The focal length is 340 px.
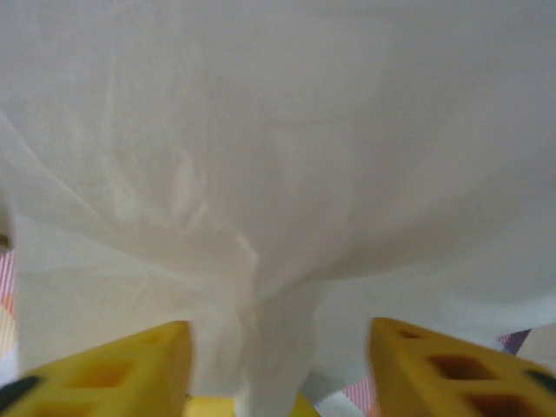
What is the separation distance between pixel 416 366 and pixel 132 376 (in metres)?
0.054

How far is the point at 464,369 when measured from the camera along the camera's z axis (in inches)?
2.76

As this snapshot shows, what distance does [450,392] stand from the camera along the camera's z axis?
5.7cm

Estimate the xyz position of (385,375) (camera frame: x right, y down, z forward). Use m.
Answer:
(0.025, 0.038, 0.077)

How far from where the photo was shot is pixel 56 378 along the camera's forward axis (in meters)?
0.063

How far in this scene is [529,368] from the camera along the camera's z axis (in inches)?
2.49

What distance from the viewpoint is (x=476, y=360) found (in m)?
0.067

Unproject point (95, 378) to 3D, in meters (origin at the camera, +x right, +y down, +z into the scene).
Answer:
(-0.037, 0.035, 0.070)

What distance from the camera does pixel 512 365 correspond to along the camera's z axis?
6.4 cm

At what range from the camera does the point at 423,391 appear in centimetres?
5.8

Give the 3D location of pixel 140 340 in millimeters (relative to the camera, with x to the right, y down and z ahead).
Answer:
(-31, 30, 78)

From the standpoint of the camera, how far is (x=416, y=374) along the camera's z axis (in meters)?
0.062

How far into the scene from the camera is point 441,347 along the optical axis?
7.2 cm
